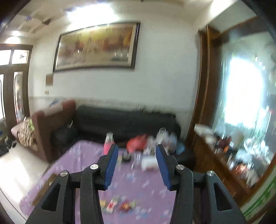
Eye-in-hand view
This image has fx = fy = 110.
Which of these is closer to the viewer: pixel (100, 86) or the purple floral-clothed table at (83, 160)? purple floral-clothed table at (83, 160)
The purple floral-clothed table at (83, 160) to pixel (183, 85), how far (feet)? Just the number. 6.0
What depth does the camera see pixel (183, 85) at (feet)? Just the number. 5.5
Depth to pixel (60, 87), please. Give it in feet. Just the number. 6.0
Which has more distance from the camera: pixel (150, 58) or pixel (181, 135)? pixel (181, 135)
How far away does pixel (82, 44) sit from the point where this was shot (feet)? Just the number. 4.9
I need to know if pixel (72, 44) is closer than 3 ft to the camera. No
